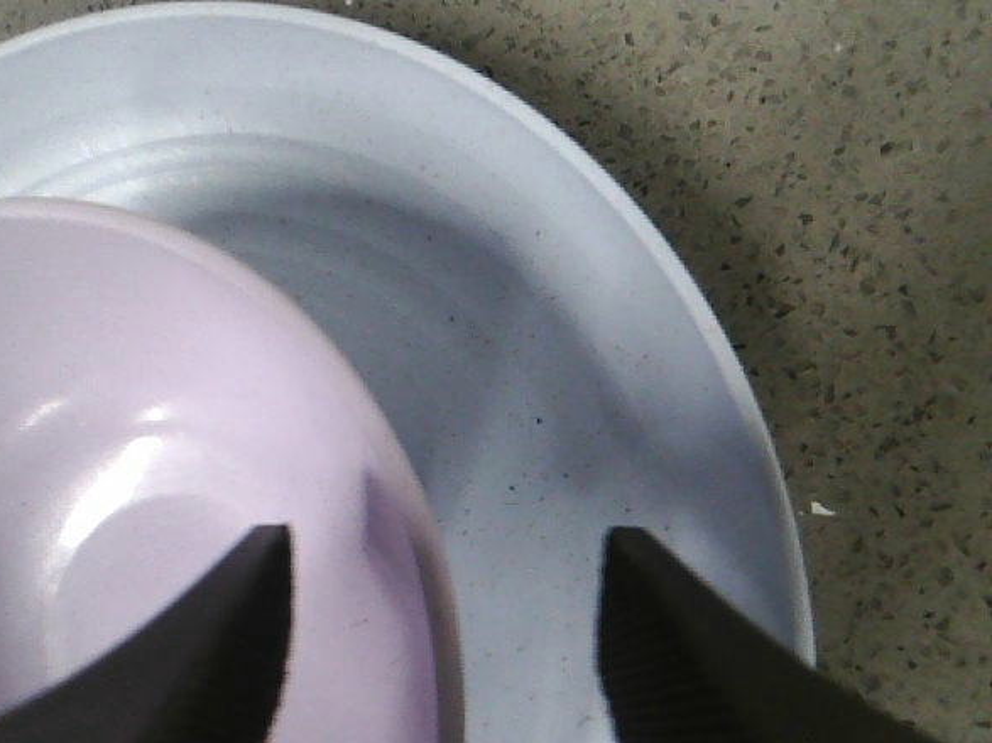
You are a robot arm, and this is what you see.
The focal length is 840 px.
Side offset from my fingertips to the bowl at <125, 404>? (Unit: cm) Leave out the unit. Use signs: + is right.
-5.9
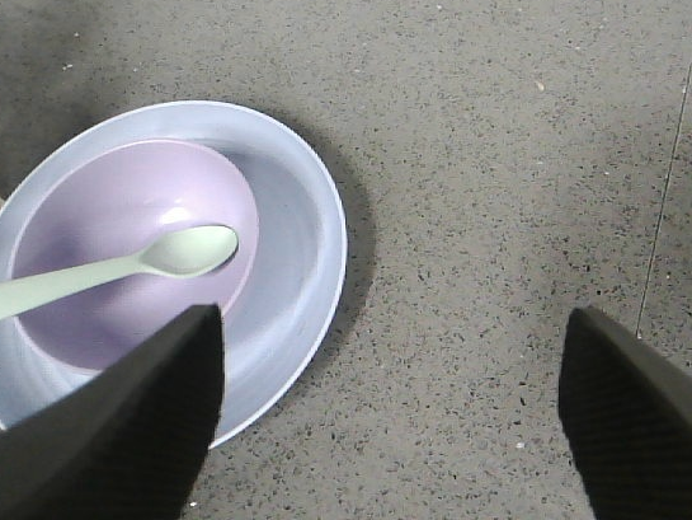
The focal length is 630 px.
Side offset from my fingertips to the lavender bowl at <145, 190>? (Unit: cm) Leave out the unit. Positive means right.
-15.3
